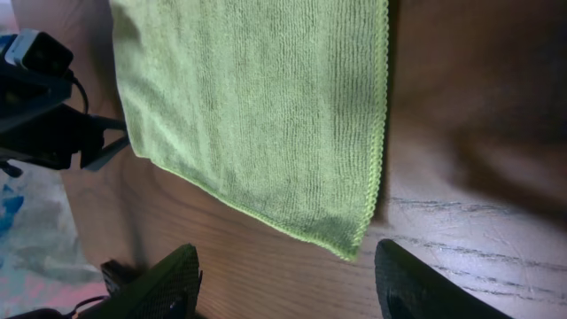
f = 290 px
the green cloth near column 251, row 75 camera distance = 17.6 centimetres.
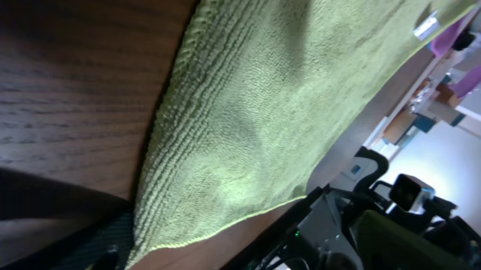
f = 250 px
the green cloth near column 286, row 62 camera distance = 11.5 centimetres.
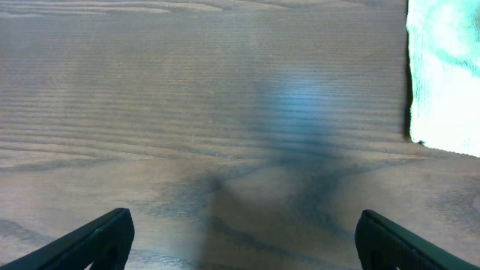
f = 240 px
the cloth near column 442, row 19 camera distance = 25.3 centimetres.
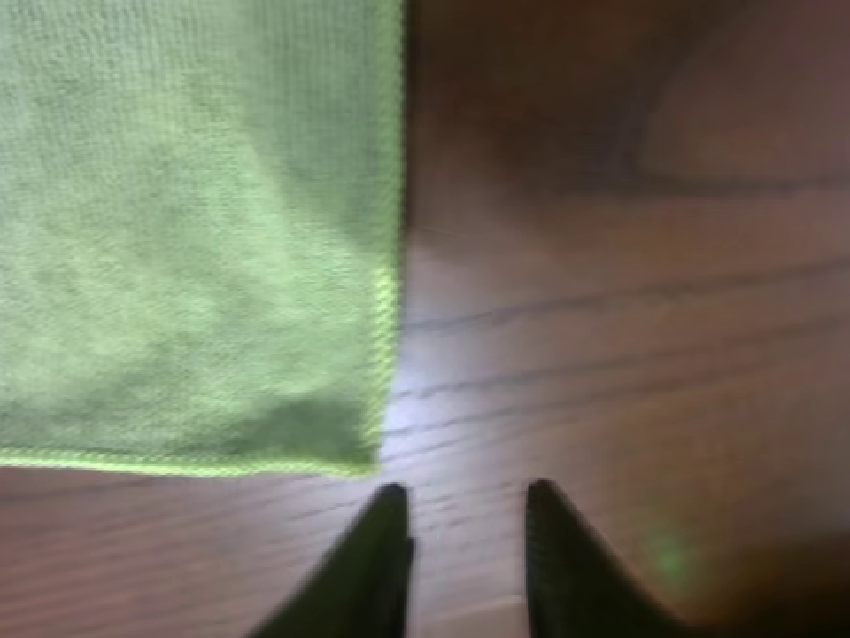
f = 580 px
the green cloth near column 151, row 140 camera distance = 12.3 centimetres.
